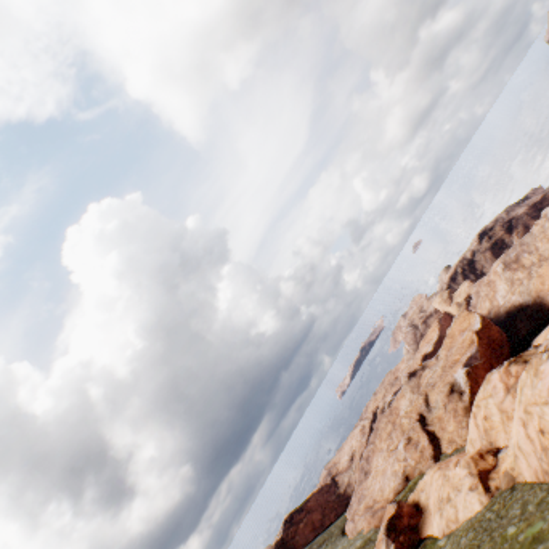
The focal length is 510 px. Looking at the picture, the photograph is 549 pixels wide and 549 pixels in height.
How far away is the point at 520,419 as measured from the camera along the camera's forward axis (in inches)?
1435

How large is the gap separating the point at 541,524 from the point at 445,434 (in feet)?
124

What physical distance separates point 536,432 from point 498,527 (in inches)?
268

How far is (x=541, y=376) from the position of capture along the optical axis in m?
35.3

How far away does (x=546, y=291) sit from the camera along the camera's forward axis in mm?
78368

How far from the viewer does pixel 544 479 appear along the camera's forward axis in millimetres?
35038

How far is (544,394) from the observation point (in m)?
34.4

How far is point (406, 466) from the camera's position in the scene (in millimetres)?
71152

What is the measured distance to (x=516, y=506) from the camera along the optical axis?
35.4 m

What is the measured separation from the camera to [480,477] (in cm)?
4265

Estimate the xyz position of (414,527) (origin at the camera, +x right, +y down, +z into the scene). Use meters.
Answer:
(14.16, 25.08, 52.09)

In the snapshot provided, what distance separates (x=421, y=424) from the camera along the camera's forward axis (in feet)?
240

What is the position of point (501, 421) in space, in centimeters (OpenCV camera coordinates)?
(2114, 1348, 4766)

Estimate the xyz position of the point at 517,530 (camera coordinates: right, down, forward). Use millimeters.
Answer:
(15236, 15867, 32379)
